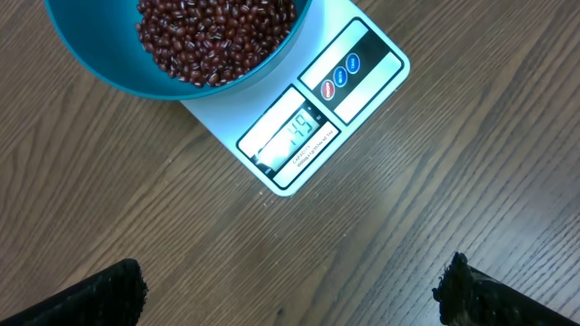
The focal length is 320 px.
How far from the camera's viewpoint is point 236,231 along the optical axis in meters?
0.276

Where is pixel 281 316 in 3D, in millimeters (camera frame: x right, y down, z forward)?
(-7, 132, 269)

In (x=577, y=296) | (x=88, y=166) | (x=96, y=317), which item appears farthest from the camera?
(x=88, y=166)

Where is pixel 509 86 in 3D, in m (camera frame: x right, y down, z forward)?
(0.179, -0.063, 0.251)

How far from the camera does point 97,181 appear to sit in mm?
295

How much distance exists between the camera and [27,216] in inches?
11.94

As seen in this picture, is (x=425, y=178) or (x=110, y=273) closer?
(x=110, y=273)

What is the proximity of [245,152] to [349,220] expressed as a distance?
0.104 metres

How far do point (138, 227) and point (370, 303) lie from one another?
0.703ft

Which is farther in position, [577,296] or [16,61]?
[16,61]

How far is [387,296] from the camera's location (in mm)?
258

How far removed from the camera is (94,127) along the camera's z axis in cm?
29.7

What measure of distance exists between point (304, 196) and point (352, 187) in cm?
4.2

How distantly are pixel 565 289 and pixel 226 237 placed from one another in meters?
0.280

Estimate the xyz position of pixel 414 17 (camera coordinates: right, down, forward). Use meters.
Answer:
(0.104, -0.122, 0.262)

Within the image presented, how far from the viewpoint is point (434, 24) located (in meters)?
0.259

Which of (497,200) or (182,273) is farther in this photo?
(182,273)

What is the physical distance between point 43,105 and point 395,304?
36.7 centimetres

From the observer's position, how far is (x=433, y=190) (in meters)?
0.256

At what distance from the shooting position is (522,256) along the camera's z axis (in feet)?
0.807

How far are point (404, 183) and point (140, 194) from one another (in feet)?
0.762

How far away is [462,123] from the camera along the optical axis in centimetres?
25.4

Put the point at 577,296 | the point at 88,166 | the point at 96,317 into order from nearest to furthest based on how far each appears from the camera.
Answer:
the point at 96,317 < the point at 577,296 < the point at 88,166
